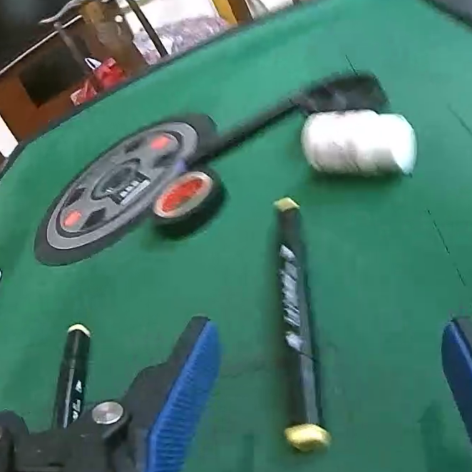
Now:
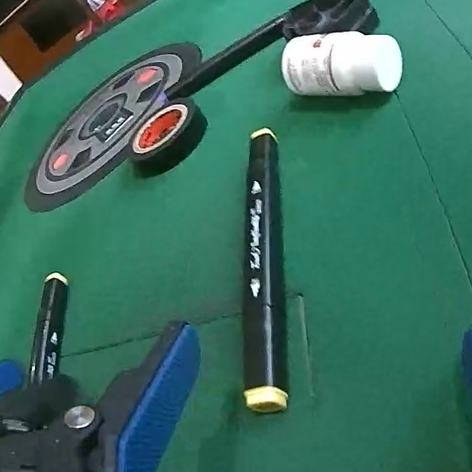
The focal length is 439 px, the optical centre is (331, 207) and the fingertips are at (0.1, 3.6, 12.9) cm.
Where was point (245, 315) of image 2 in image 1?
[280, 365]
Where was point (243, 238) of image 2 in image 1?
[275, 298]
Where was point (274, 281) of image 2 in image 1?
[310, 333]
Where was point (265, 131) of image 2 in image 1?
[289, 201]
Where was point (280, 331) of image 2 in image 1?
[317, 378]
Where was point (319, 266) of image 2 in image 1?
[348, 322]
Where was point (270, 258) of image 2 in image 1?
[305, 313]
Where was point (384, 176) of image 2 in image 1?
[403, 245]
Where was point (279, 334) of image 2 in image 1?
[316, 380]
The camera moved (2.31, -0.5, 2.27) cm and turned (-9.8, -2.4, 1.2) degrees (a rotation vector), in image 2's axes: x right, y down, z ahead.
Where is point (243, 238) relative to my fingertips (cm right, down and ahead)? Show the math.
In image 1: (275, 298)
Lens distortion: small
With the camera's turn undone = (275, 298) rotated by (9.8, 2.4, -1.2) degrees = (296, 222)
Shift in x = 296 − 243 = 53 px
Pixels from centre = 296 − 331 = -35 px
Depth = (focal length × move right − pixels from centre × move ahead) / shift = (439 × 2.31 − (-35) × 2.27) / 53 = (1014.09 − (-79.45)) / 53 = 1093.54 / 53 = 20.6 cm
Right of the camera = (x − centre x) × depth / focal length = (243 − 331) × 20.6 / 439 = -4.1 cm
Down from the camera = (y − centre y) × depth / focal length = (238 − 207) × 20.6 / 439 = 1.5 cm
Offset = (right, down, depth) − fingertips = (-4.1, 1.5, 20.6) − (0.1, 3.6, 12.9) = (-4.2, -2.1, 7.7) cm
Between the fingers? no
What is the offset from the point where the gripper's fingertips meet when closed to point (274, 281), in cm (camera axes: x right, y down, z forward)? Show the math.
In image 1: (310, 333)
Lens distortion: small
With the camera's turn undone = (310, 333) rotated by (9.8, 2.4, -1.2) degrees = (331, 255)
Shift in x = 331 − 274 = 57 px
Pixels from centre = 331 − 331 = 0 px
Depth = (focal length × move right − pixels from centre × move ahead) / shift = (439 × 2.31 − 0 × 2.27) / 57 = (1014.09 − 0) / 57 = 1014.09 / 57 = 17.8 cm
Right of the camera = (x − centre x) × depth / focal length = (274 − 331) × 17.8 / 439 = -2.3 cm
Down from the camera = (y − centre y) × depth / focal length = (281 − 207) × 17.8 / 439 = 3.0 cm
Offset = (right, down, depth) − fingertips = (-2.3, 3.0, 17.8) − (0.1, 3.6, 12.9) = (-2.4, -0.6, 4.9) cm
Between the fingers? no
